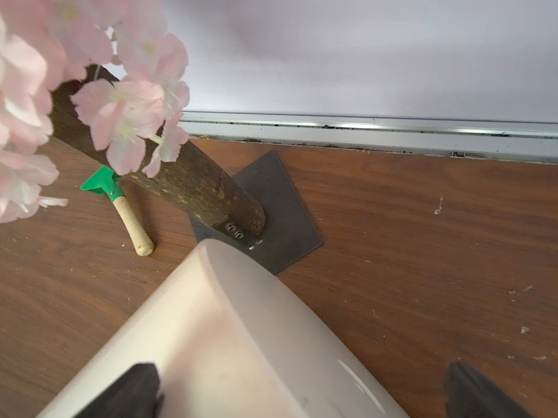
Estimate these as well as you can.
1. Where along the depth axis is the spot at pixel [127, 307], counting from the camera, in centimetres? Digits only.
41.1
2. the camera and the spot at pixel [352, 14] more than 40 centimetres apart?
No.
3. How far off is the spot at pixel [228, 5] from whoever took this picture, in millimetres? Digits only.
286
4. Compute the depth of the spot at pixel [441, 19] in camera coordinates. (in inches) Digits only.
9.6
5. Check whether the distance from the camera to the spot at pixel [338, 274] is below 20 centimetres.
No.
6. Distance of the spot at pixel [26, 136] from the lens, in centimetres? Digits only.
10.8
